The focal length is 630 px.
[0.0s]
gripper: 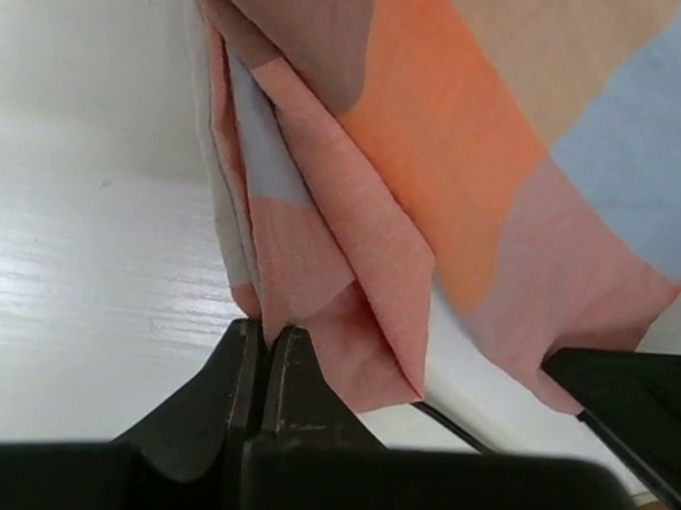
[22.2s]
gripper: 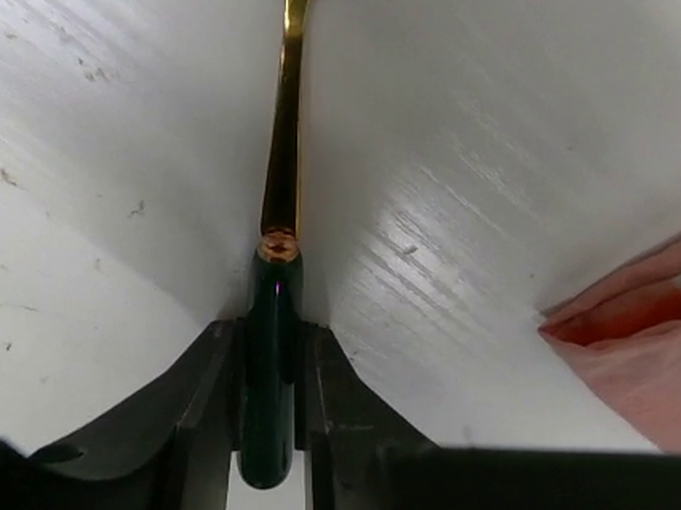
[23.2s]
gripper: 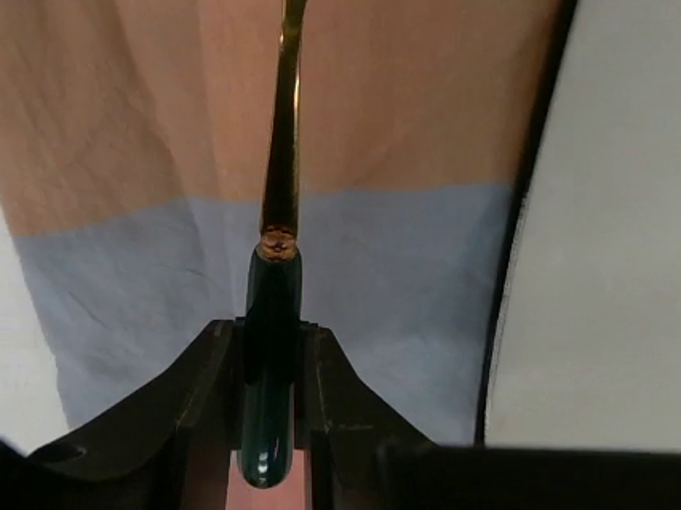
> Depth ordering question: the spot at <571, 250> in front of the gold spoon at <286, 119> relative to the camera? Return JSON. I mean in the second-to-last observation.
{"value": false}
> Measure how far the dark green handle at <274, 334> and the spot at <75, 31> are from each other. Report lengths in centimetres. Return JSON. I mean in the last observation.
{"value_cm": 7.7}
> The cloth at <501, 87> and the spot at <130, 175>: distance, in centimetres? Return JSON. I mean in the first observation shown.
{"value_cm": 12.2}
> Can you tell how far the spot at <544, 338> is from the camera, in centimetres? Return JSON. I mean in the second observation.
{"value_cm": 14.8}
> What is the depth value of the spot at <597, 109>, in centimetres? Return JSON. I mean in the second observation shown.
{"value_cm": 11.6}
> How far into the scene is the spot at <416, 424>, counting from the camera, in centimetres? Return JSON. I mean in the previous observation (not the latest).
{"value_cm": 17.1}
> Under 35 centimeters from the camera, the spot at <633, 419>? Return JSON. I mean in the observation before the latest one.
{"value": true}
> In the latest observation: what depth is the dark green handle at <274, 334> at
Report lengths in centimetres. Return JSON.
{"value_cm": 12.9}
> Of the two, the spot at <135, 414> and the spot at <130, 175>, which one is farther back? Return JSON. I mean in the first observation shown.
{"value": "spot at <135, 414>"}
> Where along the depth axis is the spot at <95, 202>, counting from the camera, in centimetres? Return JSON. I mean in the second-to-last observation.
{"value_cm": 12.4}
